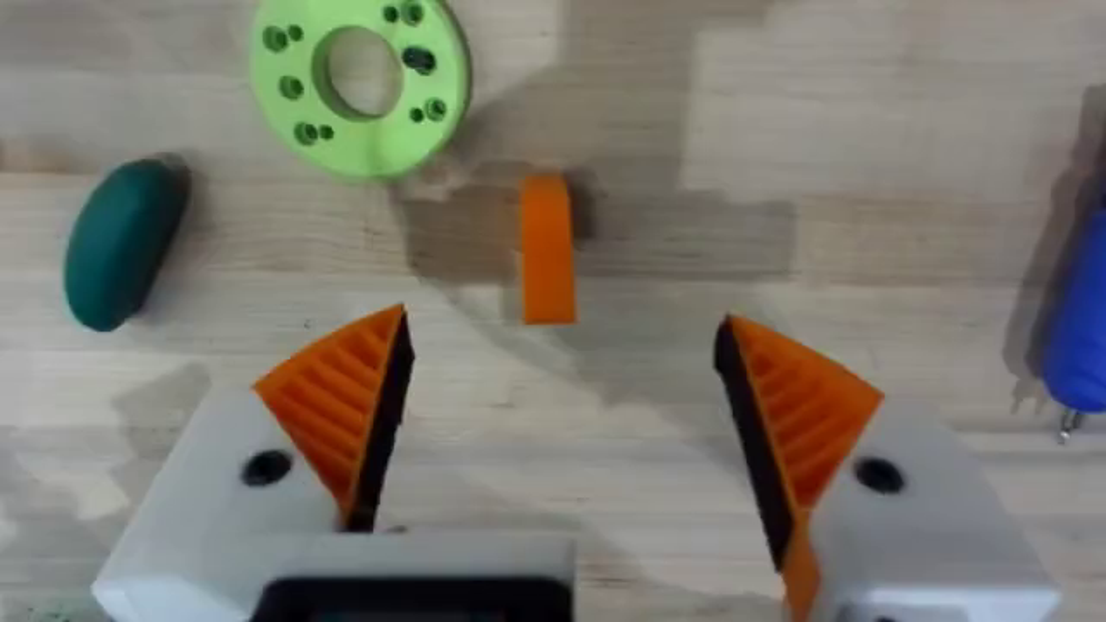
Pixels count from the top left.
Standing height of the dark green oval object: 3.3 centimeters
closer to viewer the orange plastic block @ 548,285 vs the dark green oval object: the orange plastic block
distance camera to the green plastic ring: 25.8 centimeters
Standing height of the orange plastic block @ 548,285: 8.8 centimeters
